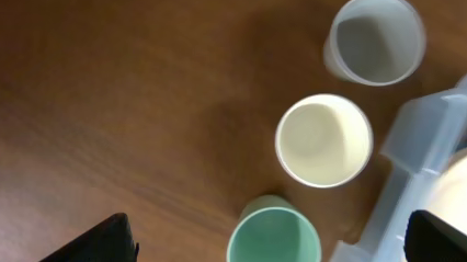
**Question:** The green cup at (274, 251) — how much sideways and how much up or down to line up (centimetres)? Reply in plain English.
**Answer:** That's 0.1 cm to the right and 21.1 cm down.

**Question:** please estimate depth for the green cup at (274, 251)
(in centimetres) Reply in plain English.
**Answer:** Maybe 35.0 cm.

